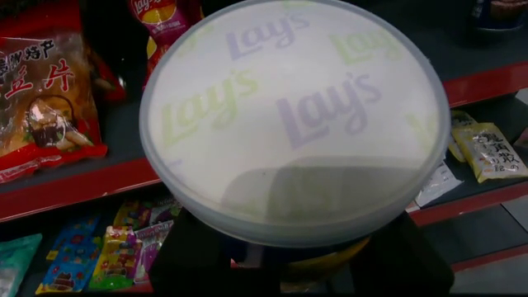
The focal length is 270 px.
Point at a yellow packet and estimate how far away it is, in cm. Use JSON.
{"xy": [496, 162], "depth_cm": 70.3}
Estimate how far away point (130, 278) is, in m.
0.659
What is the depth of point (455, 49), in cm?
39.1
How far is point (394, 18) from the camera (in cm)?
49.7
